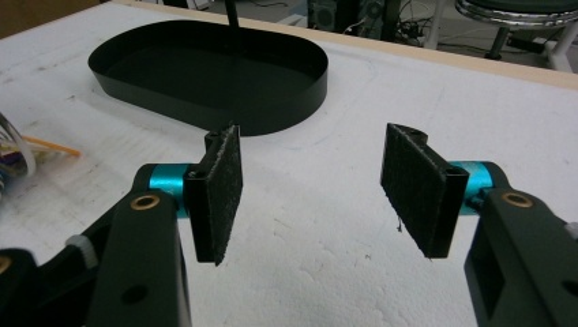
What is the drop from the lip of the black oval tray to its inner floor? About 28 millimeters
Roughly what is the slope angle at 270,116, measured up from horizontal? About 90 degrees
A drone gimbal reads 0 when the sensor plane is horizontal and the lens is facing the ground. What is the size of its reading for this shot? About 45 degrees
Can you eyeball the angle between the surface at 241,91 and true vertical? About 89 degrees
